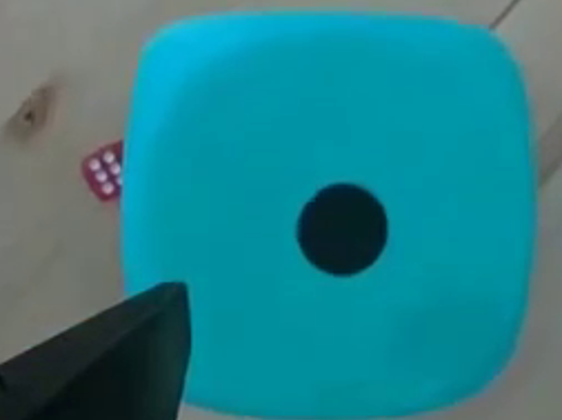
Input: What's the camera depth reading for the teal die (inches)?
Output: 5.3 in
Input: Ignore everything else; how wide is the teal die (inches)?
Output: 3.1 in
